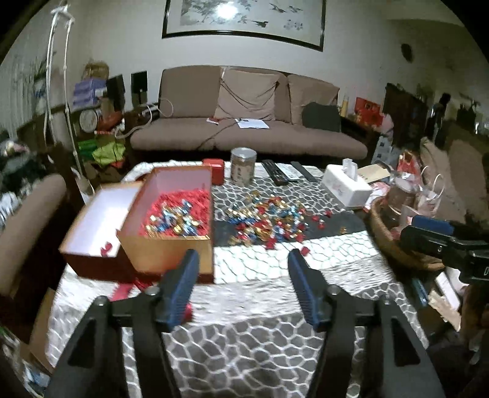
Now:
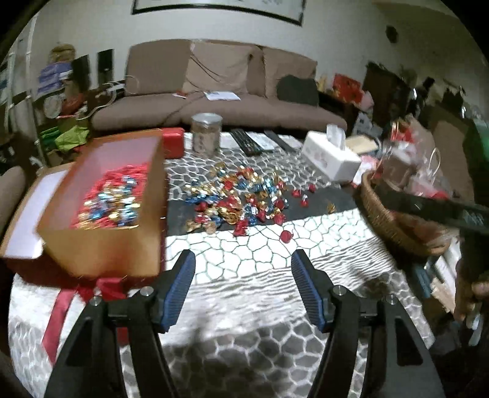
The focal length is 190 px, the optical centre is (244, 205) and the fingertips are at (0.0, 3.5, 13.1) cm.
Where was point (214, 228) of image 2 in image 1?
[251, 243]
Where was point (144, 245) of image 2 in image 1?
[204, 252]
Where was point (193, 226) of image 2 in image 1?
[235, 241]
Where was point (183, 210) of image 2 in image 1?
[227, 228]
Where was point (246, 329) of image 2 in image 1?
[271, 315]
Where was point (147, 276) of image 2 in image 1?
[204, 274]
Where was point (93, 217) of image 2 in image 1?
[158, 229]
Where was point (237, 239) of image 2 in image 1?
[268, 252]
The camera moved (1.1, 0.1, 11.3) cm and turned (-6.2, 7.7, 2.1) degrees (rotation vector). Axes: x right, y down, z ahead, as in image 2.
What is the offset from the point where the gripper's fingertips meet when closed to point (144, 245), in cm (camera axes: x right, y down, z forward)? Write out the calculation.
Same point in image 1: (204, 252)
Lens distortion: too large to triangulate
Depth: about 17.3 cm
Right of the camera: about -10.3 cm
Down from the camera: about 4.1 cm
Offset = (right, down, depth) - fingertips = (-10.3, 4.1, 17.3) - (0.0, 3.5, 13.1) = (-10.3, 0.6, 4.2) cm
Would the fingertips close on that exact spot? no
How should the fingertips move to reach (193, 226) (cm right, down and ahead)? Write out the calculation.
Same point in image 1: (235, 241)
Lens distortion: too large to triangulate
Depth: about 31.9 cm
Right of the camera: about -8.7 cm
Down from the camera: about 3.6 cm
Offset = (right, down, depth) - fingertips = (-8.7, 3.6, 31.9) - (0.0, 3.5, 13.1) = (-8.7, 0.1, 18.8) cm
Would the fingertips close on that exact spot? no
